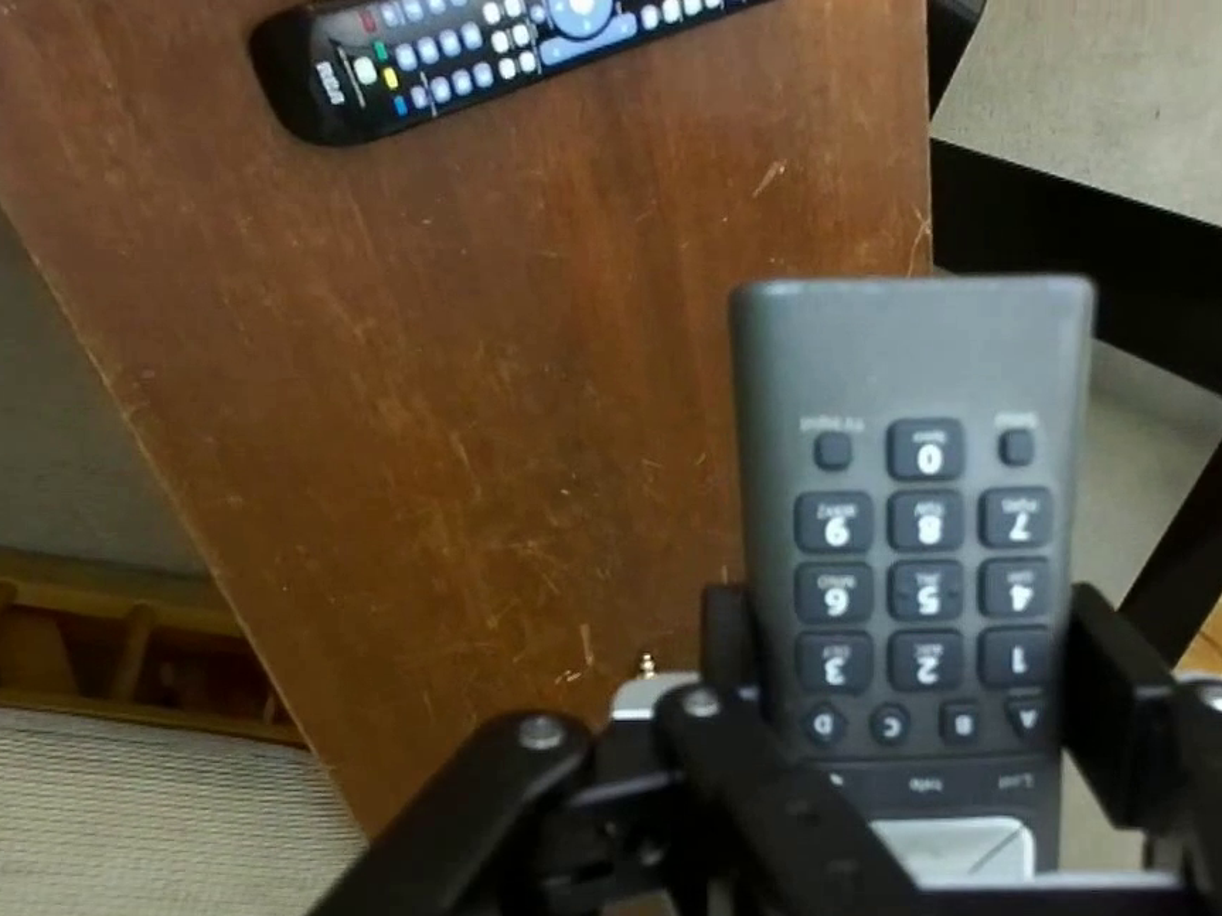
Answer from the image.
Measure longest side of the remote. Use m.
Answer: 0.080
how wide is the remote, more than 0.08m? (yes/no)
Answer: no
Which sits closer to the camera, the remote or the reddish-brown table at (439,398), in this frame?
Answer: remote
